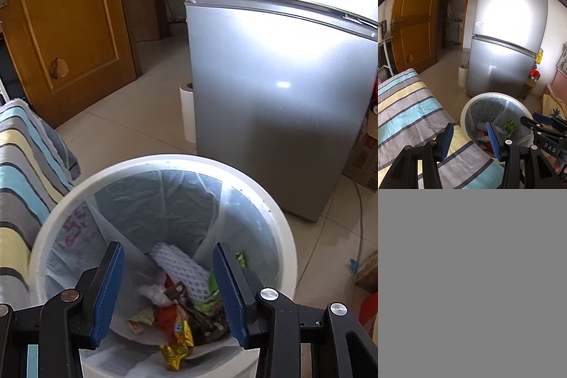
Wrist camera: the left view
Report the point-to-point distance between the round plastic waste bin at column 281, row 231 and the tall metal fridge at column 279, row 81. 0.423 m
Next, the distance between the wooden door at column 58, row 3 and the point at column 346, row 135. 1.412 m
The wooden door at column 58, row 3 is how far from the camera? 0.866 m
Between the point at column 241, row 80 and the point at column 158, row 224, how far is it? 0.422 m
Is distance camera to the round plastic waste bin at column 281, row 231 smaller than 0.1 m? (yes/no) no
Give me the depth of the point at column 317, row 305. 0.559 m
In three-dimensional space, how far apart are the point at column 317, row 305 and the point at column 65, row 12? 1.687 m
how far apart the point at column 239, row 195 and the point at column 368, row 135 0.760 m
